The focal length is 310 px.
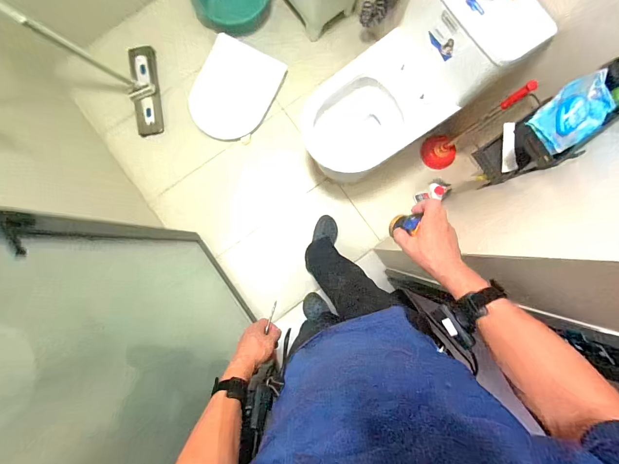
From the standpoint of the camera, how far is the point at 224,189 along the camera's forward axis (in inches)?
53.41

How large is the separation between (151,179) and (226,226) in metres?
0.645

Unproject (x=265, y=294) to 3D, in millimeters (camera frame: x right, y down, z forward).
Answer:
(-205, 293, 1427)

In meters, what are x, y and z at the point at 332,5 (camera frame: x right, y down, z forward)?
(0.106, -1.061, 1.434)

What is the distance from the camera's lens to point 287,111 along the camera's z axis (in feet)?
5.044

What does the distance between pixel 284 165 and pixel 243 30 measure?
0.747 metres

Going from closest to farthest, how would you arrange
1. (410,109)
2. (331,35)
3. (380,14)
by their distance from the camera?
(410,109) → (380,14) → (331,35)

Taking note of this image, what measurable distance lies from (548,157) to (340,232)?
2.833 ft

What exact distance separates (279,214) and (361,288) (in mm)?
620

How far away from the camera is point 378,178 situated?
1.538 metres

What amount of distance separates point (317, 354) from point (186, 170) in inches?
65.40

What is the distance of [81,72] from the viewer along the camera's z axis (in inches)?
58.85

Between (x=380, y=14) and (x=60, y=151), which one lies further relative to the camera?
(x=60, y=151)

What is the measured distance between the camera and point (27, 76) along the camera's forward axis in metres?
1.293

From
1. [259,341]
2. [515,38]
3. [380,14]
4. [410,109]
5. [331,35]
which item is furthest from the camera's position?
[331,35]

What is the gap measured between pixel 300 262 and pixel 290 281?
3.91 inches

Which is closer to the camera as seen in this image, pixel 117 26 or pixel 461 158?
pixel 461 158

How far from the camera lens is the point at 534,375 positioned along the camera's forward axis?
1.167ft

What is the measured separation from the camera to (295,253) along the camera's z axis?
4.610 ft

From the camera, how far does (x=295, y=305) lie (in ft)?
4.659

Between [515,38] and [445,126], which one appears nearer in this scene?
[515,38]

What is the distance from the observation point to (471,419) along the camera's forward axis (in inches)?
14.48

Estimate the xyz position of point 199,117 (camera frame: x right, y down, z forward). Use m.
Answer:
(-0.533, -0.554, 1.483)
